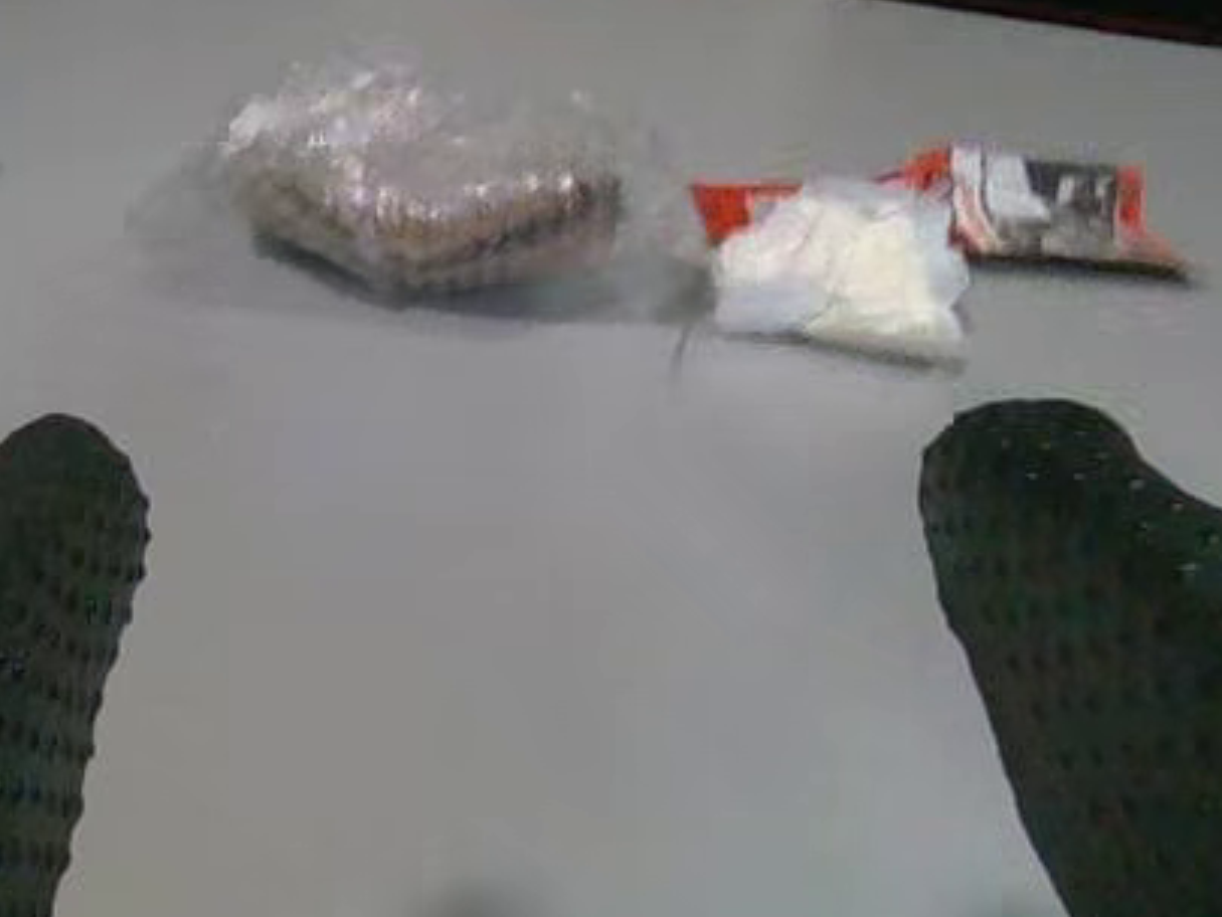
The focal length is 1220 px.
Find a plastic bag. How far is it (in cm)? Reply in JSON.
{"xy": [849, 263], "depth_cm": 31.5}
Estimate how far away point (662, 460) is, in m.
0.275
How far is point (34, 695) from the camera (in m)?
0.077
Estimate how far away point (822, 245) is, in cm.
31.8
